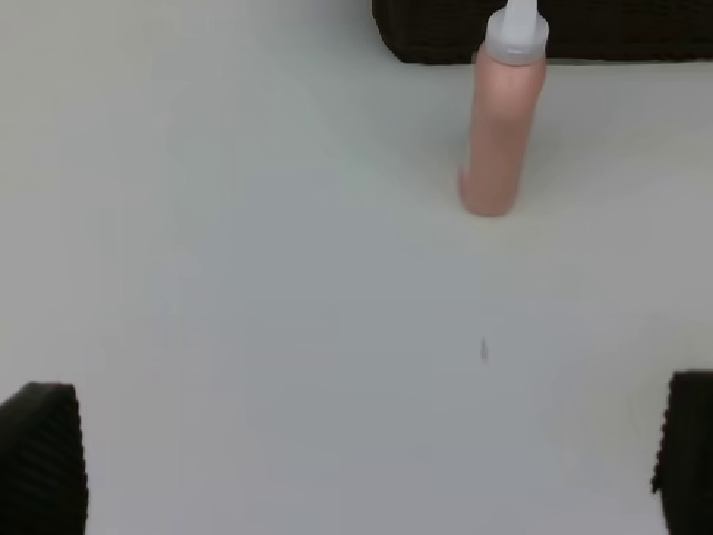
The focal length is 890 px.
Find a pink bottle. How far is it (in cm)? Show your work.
Location: (510, 59)
Opposite edges: (473, 100), (534, 108)
Size in the image = √((534 - 473)² + (108 - 100)²) = 62 px
Real size ≈ 2.8 cm
Distance = focal length · real size / size in the image = 890 · 2.8 / 62 = 40.2 cm
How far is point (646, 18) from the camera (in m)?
0.51
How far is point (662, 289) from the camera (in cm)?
43.7
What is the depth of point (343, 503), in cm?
36.7
